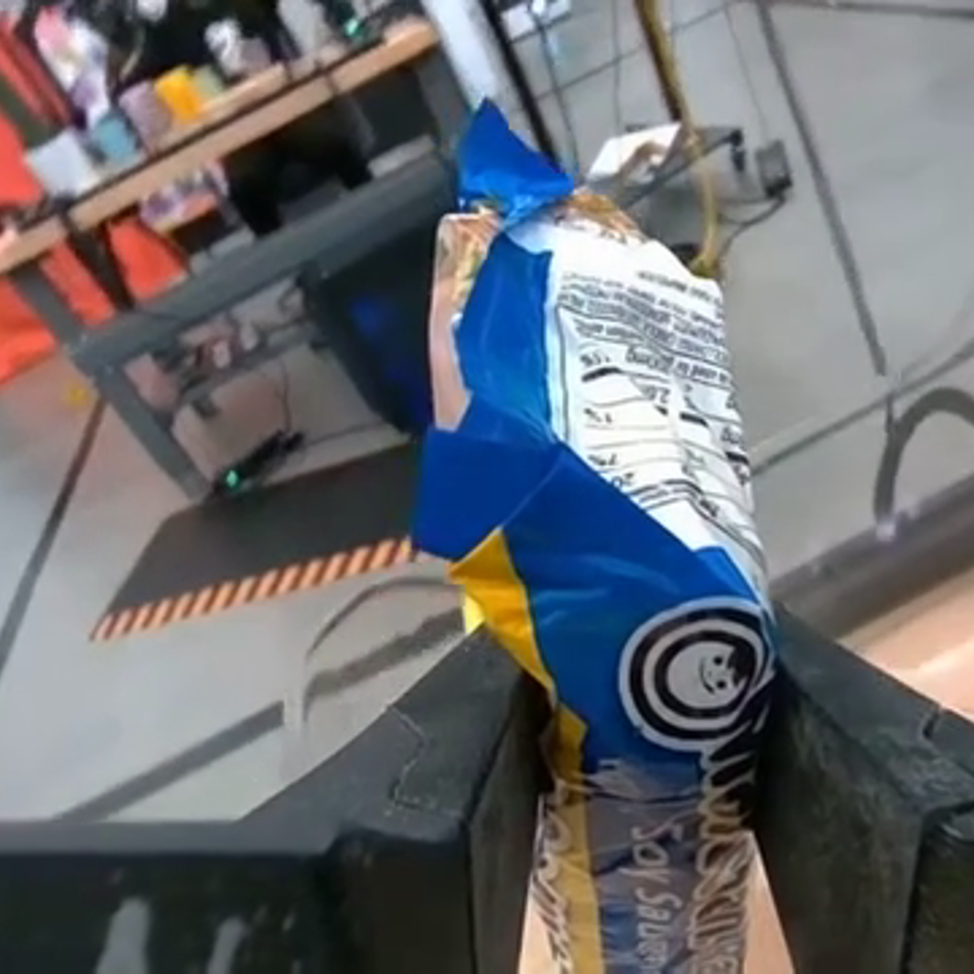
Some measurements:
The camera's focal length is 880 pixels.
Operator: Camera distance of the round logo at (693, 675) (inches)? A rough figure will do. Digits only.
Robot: 3
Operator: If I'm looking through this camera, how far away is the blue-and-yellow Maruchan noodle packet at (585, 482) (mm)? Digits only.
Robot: 81
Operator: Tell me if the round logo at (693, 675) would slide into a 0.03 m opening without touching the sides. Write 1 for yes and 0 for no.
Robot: 1
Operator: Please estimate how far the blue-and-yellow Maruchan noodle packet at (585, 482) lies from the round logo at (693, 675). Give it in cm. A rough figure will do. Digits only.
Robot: 2
